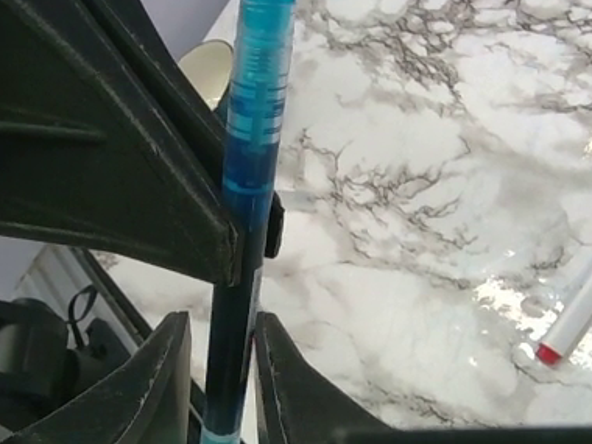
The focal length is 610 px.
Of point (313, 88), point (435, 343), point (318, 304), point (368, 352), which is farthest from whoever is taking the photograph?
point (313, 88)

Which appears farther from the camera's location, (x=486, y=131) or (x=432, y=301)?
(x=486, y=131)

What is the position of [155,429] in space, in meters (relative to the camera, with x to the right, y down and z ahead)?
(-0.023, 0.034, 0.096)

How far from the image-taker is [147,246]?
12.0cm

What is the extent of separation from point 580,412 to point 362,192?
211 millimetres

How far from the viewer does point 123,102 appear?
11.1cm

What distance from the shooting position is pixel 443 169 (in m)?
0.423

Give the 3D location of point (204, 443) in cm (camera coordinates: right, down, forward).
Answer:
(-2.2, 5.3, 14.3)

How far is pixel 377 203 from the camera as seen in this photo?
17.51 inches

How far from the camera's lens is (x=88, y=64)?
0.111m

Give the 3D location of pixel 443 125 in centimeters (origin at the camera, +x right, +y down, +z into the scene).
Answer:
(10.2, -6.7, 44.0)

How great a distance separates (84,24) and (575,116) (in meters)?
0.340

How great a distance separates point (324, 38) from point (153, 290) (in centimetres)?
28.1

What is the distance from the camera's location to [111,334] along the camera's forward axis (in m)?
0.566

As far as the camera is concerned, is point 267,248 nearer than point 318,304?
Yes

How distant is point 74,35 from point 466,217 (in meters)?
0.323

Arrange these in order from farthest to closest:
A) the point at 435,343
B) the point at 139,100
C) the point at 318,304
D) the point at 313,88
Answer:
the point at 313,88, the point at 318,304, the point at 435,343, the point at 139,100

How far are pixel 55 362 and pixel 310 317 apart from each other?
7.52 inches

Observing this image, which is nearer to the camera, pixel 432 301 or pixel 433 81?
pixel 432 301

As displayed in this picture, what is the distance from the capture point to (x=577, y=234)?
1.145 feet

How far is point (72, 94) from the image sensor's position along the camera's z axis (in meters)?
0.116

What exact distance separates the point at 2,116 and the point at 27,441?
0.076 m

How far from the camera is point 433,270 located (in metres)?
0.393
